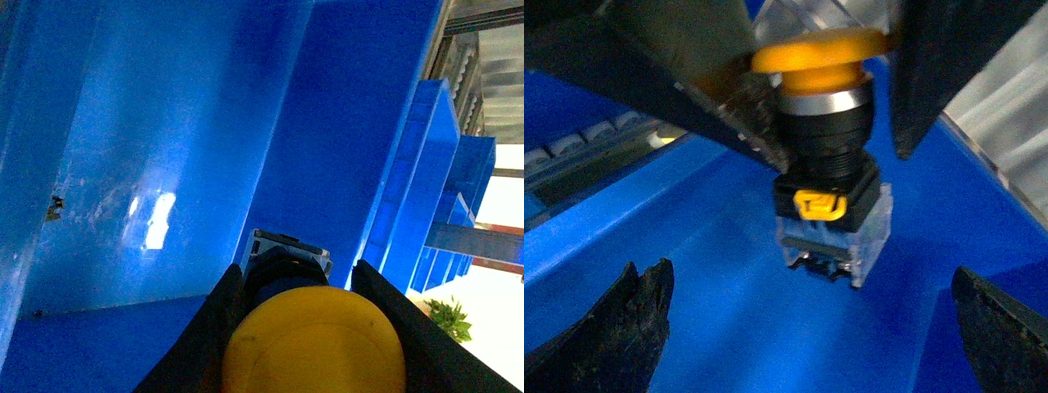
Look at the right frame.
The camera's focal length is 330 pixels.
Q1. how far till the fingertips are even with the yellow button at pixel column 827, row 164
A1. 1.0 centimeters.

